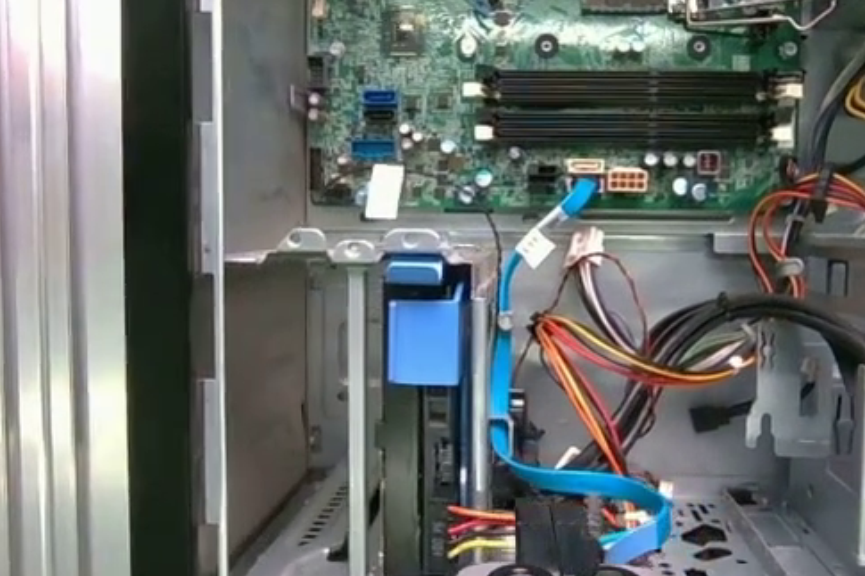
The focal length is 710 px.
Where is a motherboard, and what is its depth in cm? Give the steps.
Position in the image: (539, 13)
Endpoints: (309, 18), (794, 18)
Size in pixels = 794 - 309 = 485 px
Physical size ≈ 23.2 cm
Distance from the camera = focal length · physical size / size in pixels = 710 · 23.2 / 485 = 34.0 cm
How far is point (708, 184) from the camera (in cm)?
34.6
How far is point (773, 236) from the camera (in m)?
0.342
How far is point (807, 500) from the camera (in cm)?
33.2
